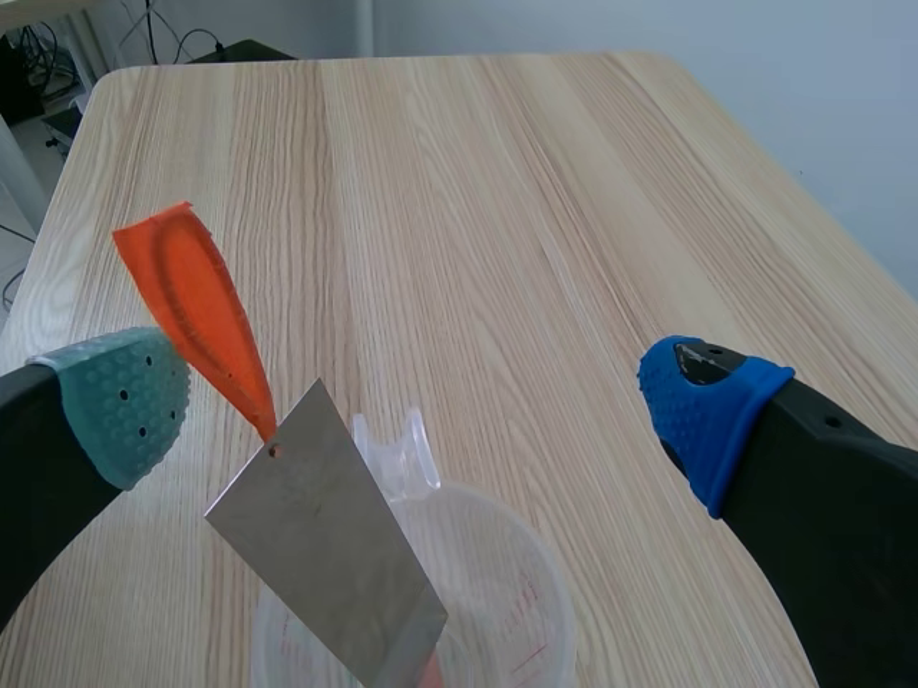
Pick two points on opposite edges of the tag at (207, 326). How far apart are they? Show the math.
True size ~ 1.3 cm
Opposite edges: (174, 345), (243, 308)
Size in the image = sqrt((243 - 174)**2 + (345 - 308)**2) = 78 px
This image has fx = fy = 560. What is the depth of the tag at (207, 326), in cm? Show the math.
Distance from the camera = focal length * true size / size in the image = 560 * 1.3 / 78 = 9.3 cm
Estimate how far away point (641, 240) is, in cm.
42.0
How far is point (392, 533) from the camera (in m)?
0.19
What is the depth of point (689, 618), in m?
0.25
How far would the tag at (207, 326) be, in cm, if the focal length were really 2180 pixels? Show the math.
Distance from the camera = focal length * true size / size in the image = 2180 * 1.3 / 78 = 36.3 cm
